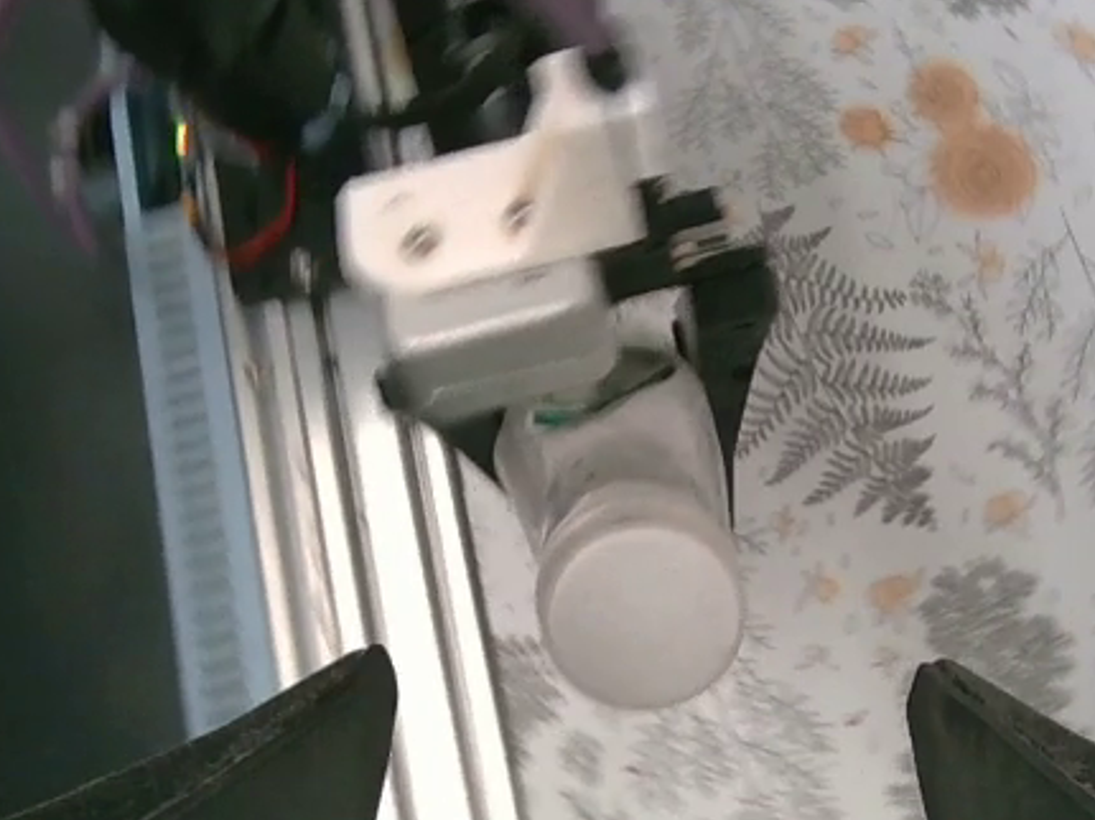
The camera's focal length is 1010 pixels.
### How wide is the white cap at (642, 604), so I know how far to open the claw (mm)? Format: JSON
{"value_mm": 38}

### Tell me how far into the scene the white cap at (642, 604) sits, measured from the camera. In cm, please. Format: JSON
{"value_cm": 18.5}

